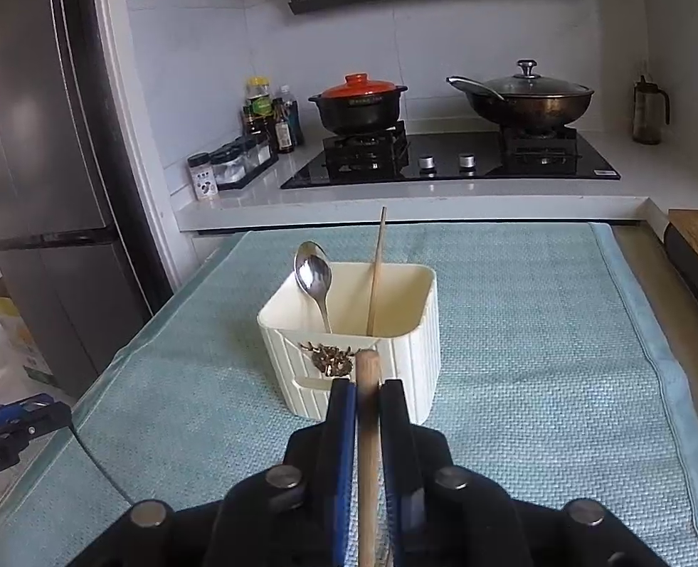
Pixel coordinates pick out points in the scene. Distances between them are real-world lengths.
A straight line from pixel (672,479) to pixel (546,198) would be 22.4 in long.
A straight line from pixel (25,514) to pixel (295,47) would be 54.6 in long.
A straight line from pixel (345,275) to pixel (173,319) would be 14.0 in long.
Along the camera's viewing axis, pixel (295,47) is 49.5 in out.
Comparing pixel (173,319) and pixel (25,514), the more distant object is pixel (173,319).
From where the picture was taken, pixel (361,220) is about 34.3 in away.
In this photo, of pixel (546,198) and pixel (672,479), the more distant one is pixel (546,198).
